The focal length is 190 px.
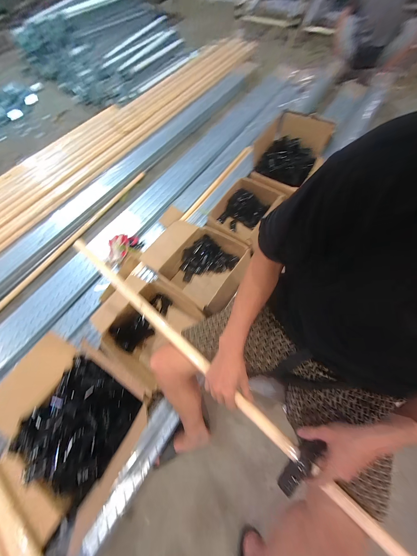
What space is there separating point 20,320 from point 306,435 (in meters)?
1.162

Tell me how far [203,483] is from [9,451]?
65.1cm

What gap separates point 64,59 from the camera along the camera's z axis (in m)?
1.542

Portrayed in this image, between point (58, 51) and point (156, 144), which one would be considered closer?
point (156, 144)

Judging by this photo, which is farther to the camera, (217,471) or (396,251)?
(217,471)

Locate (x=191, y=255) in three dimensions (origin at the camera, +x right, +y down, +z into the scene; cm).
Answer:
(-8.6, -11.4, 94.0)

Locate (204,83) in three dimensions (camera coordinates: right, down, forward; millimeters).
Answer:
(-36, -1590, 1542)

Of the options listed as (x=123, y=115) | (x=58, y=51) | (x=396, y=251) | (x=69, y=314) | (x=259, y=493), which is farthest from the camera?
(x=58, y=51)

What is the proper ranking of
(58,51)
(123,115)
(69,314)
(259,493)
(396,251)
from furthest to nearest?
1. (58,51)
2. (123,115)
3. (69,314)
4. (259,493)
5. (396,251)

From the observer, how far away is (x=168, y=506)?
684 millimetres

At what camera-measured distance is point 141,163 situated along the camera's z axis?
1.325m

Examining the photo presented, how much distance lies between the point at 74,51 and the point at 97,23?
303 millimetres

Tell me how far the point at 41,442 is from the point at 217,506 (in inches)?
25.50

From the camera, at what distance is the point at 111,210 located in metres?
1.269

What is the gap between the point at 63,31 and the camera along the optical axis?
1.447 meters

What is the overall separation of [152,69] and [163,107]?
50.6cm

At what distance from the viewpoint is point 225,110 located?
5.279 feet

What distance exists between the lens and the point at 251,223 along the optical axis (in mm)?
1008

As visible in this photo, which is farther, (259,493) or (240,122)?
(240,122)

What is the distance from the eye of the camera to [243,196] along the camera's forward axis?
1.030 metres

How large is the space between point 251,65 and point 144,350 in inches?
102.22

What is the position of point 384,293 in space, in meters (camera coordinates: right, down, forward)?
(0.363, 0.032, 0.389)

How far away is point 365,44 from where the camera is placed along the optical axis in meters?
1.602
